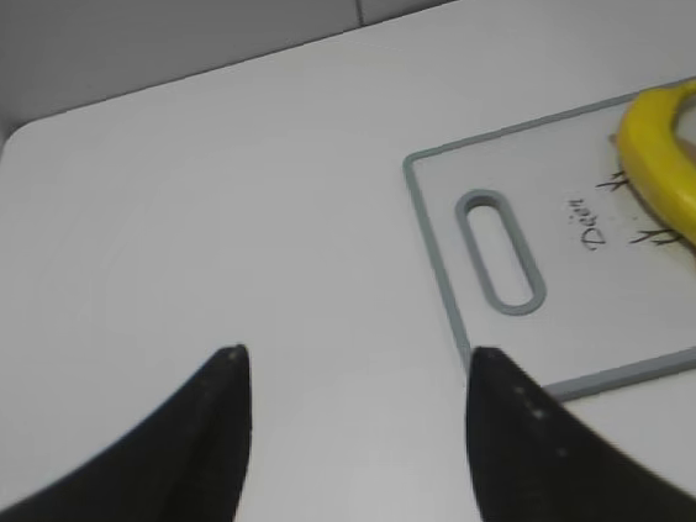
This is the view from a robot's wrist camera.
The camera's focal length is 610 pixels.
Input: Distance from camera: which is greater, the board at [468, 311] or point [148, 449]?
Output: The board at [468, 311].
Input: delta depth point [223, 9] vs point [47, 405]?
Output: About 169 mm.
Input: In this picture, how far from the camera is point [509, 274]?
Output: About 422 mm.
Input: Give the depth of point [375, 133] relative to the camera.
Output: About 538 mm.
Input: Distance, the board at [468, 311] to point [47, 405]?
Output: About 307 mm.
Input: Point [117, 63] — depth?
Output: About 638 mm.
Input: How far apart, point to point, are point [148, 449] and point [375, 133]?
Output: About 479 mm.
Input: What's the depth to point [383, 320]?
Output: About 425 mm.
